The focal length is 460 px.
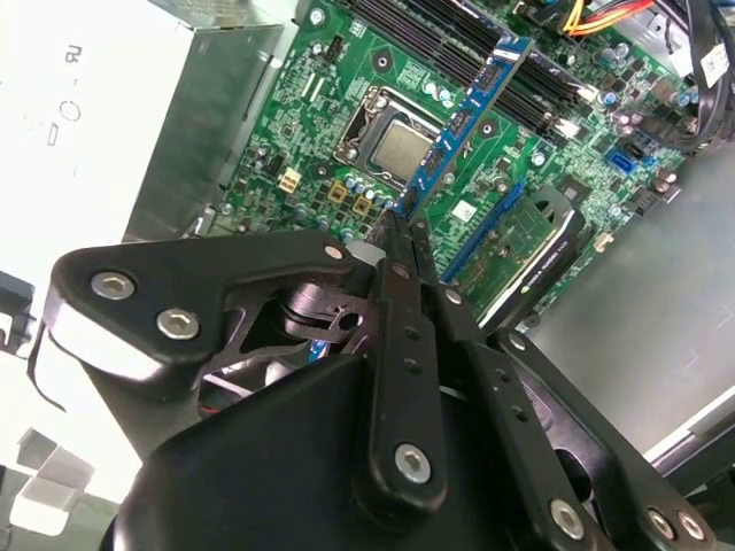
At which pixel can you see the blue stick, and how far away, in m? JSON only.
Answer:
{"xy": [466, 115], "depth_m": 0.182}

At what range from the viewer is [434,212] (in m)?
0.306

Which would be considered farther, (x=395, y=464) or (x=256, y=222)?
(x=256, y=222)

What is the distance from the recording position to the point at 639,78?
26.2 centimetres

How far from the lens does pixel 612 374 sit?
0.266 metres

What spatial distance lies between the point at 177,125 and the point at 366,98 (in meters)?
0.141

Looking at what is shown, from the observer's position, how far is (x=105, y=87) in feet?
0.449

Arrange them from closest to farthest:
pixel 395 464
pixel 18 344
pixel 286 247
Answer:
pixel 395 464 < pixel 286 247 < pixel 18 344

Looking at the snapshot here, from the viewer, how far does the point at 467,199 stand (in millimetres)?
301

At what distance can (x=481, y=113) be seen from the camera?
6.81 inches

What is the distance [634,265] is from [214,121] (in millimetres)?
262

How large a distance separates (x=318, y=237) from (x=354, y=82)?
0.179 meters

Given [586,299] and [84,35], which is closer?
[84,35]

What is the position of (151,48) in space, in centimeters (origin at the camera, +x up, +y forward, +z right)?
(6.5, 13.1, -6.3)

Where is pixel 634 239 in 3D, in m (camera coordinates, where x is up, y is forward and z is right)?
(0.021, 0.297, 0.177)

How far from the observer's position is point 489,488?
77 mm

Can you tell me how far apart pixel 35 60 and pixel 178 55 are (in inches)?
1.69

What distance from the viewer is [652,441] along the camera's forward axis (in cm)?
20.1
